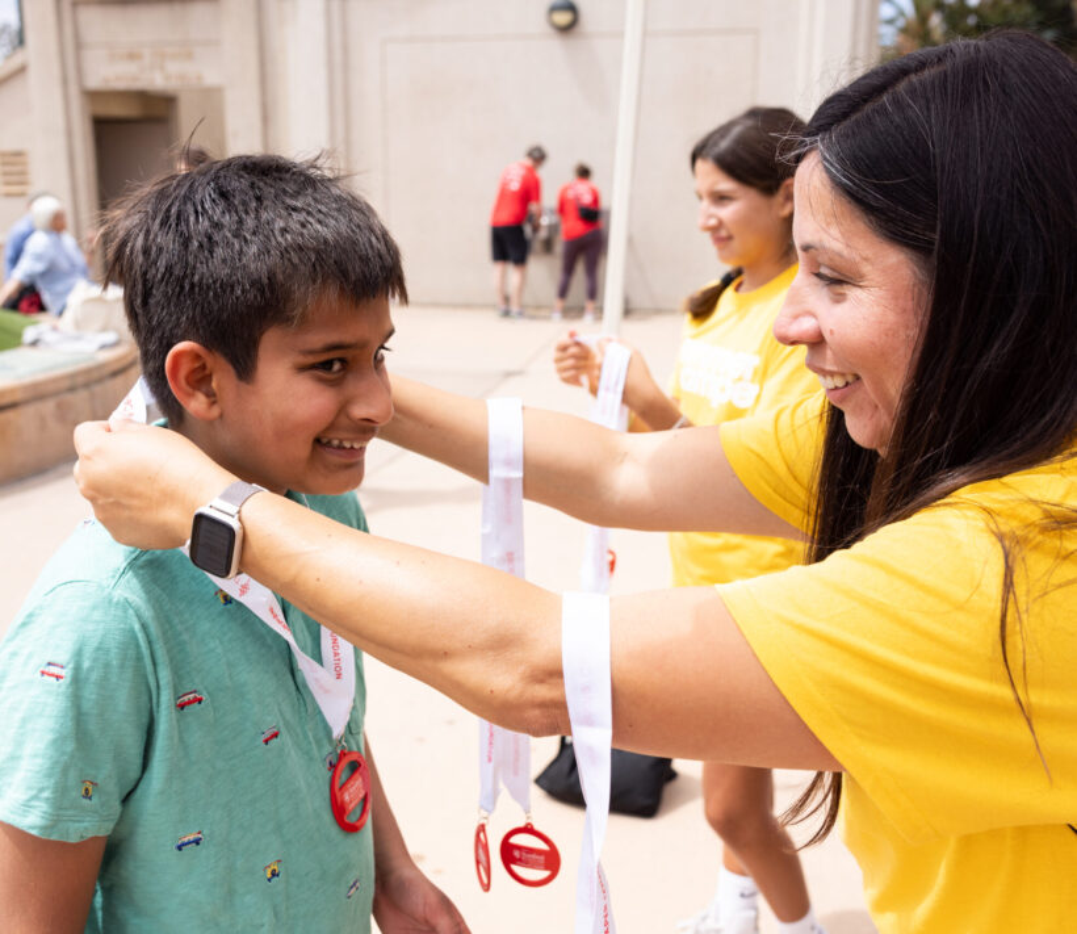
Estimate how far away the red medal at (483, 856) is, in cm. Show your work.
Endpoints: (479, 821), (485, 892)
True size ~ 12.3 cm
Apparent size = sqrt((485 - 479)**2 + (892 - 821)**2) = 71 px
Focal length ~ 1080 px
Distance from the camera = focal length * true size / apparent size = 1080 * 12.3 / 71 = 187.1 cm
